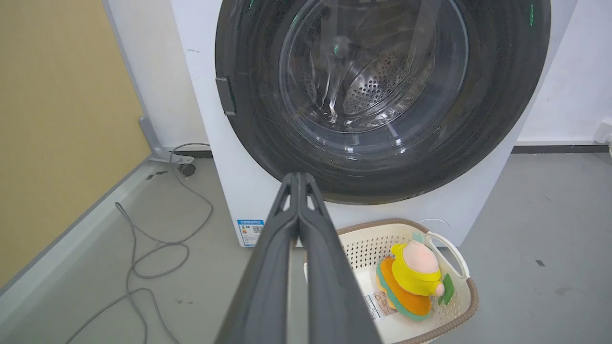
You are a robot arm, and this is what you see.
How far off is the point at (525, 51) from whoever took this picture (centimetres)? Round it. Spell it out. thirty-one centimetres
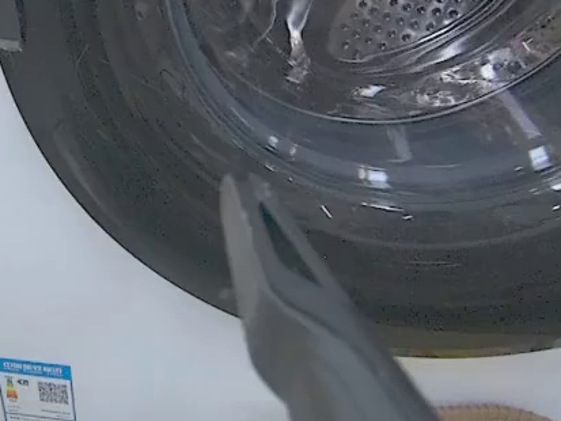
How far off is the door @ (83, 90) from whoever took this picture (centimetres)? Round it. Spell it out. thirty-seven centimetres
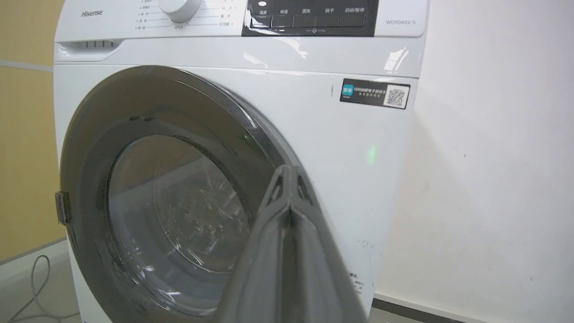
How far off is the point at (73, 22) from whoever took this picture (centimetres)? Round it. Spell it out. thirty-three centimetres
